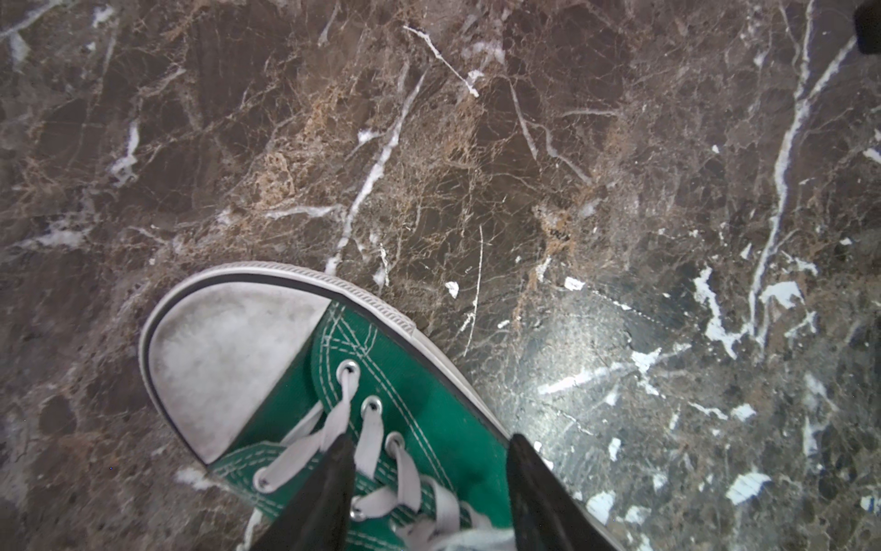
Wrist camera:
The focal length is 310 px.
**Question:** If a tag for the gripper must sit beside it facing the shoe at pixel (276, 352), should it go on the gripper's left or right side?
**Answer:** Left

**Question:** I want a half-size crop that excludes the scuffed white toe cap at pixel (227, 341). Which half do I discard, left or right?
**Answer:** Left

**Question:** If this photo were rotated 360 degrees, which side would the shoe be on, right or left?
**Answer:** Left

**Question:** Sweeping sideways from the photo's centre, which direction gets you to the edge without ever passing the scuffed white toe cap at pixel (227, 341), left or right?
**Answer:** Right

